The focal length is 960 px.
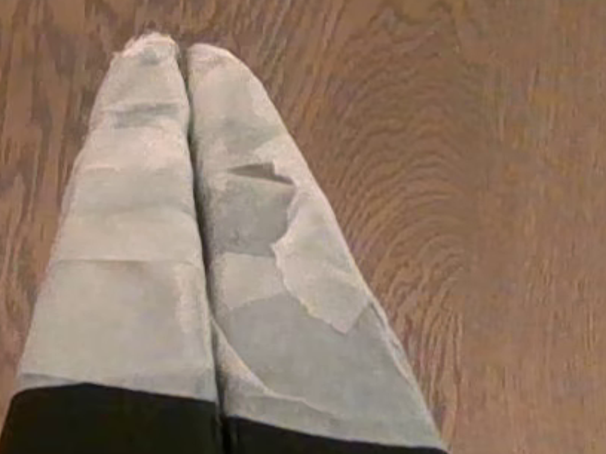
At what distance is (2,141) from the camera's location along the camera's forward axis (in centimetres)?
58.9

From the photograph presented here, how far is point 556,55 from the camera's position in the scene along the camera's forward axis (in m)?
0.688

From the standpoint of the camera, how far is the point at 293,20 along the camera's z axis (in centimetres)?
63.7

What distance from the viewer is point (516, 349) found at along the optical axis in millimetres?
693

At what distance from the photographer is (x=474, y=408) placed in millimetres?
687

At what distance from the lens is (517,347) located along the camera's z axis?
2.275 ft

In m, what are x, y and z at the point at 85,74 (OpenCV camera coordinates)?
(-0.139, -0.097, 0.596)

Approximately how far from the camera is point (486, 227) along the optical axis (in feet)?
2.238

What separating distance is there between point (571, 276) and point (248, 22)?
277 millimetres

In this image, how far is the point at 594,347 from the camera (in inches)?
27.92

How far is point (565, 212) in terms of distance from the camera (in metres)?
0.697

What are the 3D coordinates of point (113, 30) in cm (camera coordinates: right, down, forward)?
(-12.2, -12.7, 60.4)

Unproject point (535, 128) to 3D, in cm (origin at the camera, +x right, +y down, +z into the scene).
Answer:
(15.2, -6.9, 68.7)
